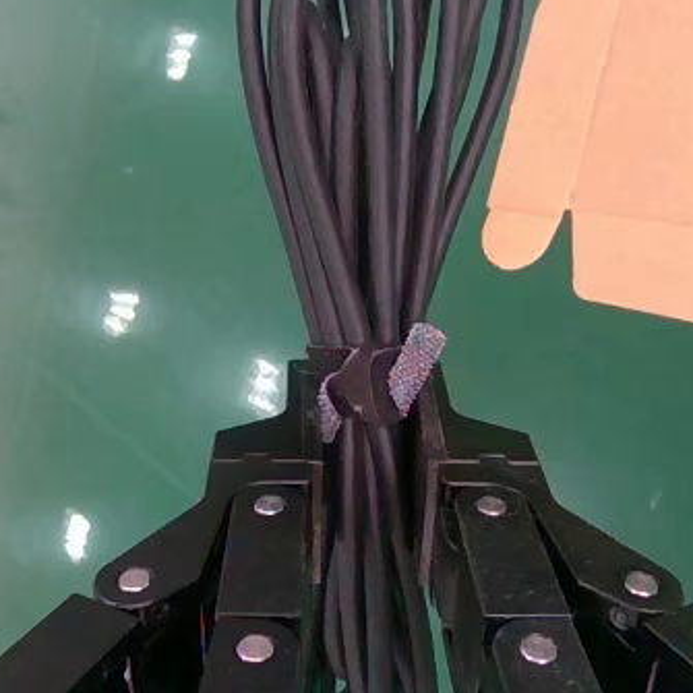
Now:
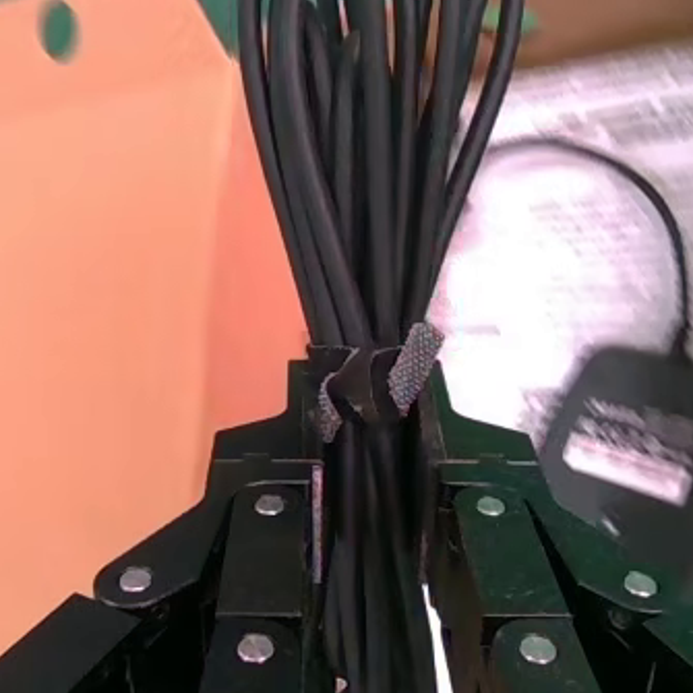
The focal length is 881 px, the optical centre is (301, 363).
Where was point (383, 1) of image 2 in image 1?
moved
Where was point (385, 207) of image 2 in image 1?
moved
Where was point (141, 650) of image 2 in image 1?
on the gripper
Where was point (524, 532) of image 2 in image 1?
on the gripper
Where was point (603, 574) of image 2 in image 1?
on the gripper
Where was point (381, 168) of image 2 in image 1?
moved
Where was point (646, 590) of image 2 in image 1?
on the gripper
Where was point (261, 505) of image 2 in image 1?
on the gripper
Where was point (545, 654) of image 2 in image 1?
on the gripper
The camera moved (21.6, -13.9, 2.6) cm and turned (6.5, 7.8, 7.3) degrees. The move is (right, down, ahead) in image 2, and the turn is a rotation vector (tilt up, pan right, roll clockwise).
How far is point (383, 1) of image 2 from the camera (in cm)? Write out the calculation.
Match in image 1: it moved, so can't triangulate
Depth ≈ 13.8 cm
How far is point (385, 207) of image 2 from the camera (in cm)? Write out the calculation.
Match in image 1: it moved, so can't triangulate
Depth ≈ 14.5 cm
